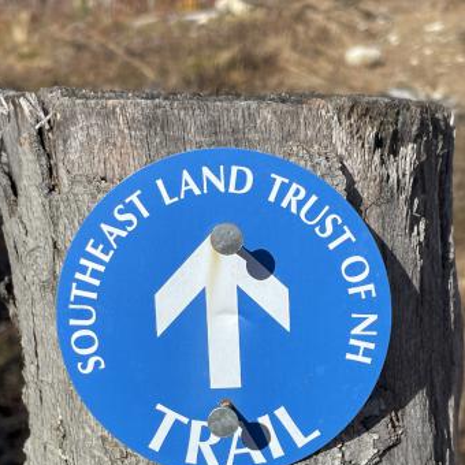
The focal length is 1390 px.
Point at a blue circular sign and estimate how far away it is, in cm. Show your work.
Pixel: (224, 312)
Edges: (60, 279), (386, 345)
Size in pixels = sqrt((386 - 60)^2 + (345 - 279)^2) = 333 px
Real size: about 10.0 cm
Depth = focal length * real size / size in pixels = 1390 * 10.0 / 333 = 41.7 cm
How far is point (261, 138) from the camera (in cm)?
41.9
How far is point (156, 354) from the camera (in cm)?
41.9
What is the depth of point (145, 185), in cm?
41.2
